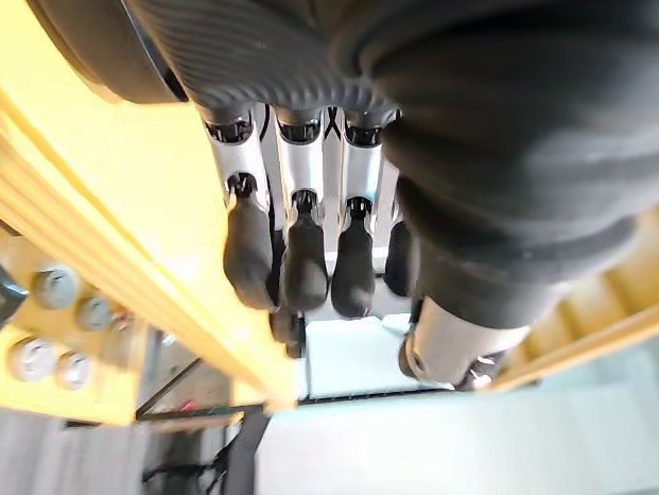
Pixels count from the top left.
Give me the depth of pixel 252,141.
11.6 cm

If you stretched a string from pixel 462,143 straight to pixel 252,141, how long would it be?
7.8 cm

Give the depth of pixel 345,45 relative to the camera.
6.6 cm

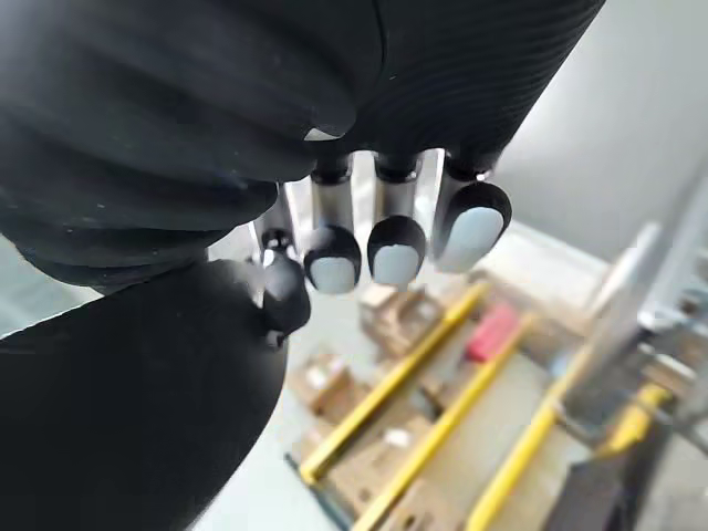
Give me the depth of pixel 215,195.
8.2 cm

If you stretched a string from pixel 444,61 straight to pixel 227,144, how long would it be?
4.4 cm

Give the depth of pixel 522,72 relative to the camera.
5.8 cm

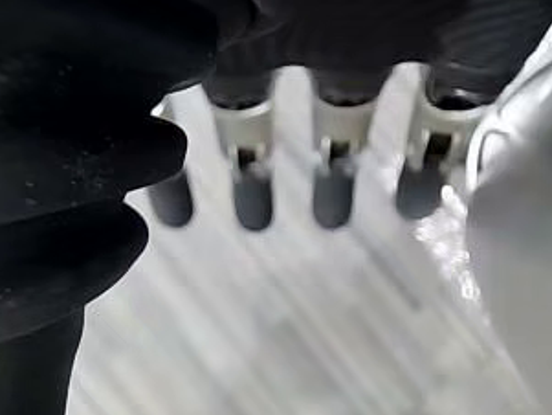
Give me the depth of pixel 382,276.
61.5 cm

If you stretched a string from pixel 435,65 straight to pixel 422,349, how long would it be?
55.9 cm

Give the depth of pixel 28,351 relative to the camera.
7.2 cm

